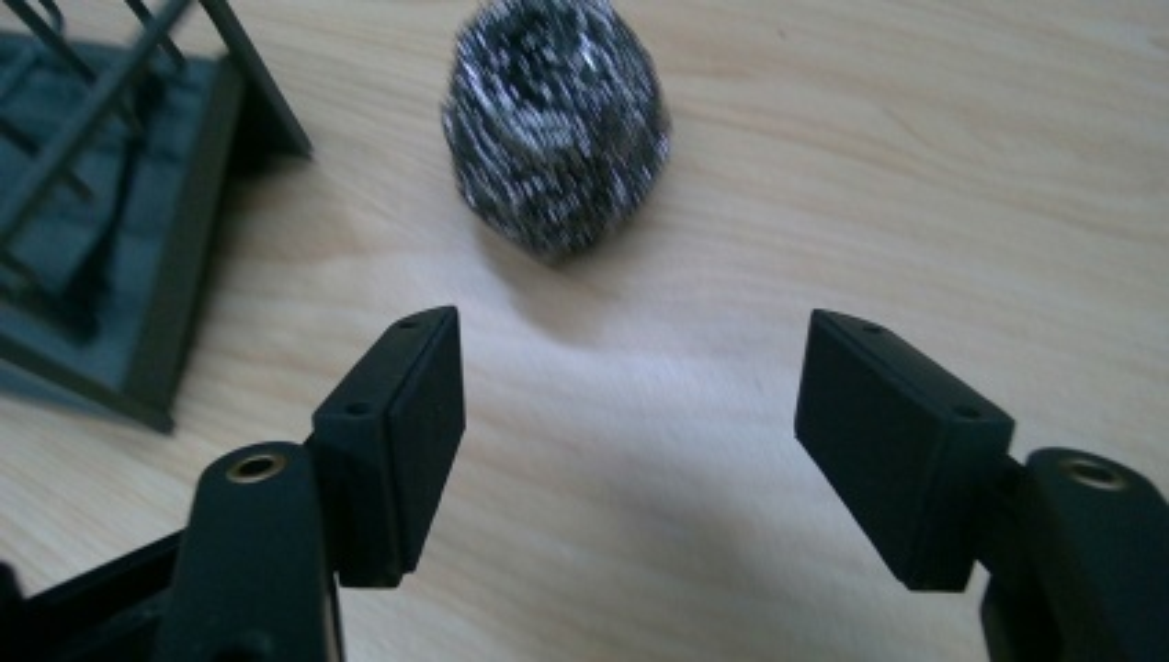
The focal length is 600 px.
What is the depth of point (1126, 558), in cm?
5.3
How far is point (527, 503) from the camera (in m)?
0.14
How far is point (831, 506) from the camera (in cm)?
13.7
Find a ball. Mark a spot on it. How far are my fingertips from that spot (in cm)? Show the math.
Where the fingertips would meet: at (630, 365), depth ~ 11.2 cm
Ball: at (555, 122), depth ~ 13.3 cm
Ahead = object depth - fingertip depth = 13.3 - 11.2 = 2.1 cm
Right of the fingertips ~ -1.5 cm
Down from the fingertips ~ -5.3 cm
Distance = sqrt(ahead**2 + right**2 + down**2) = sqrt(2.1**2 + (-1.5)**2 + (-5.3)**2) = 5.9 cm
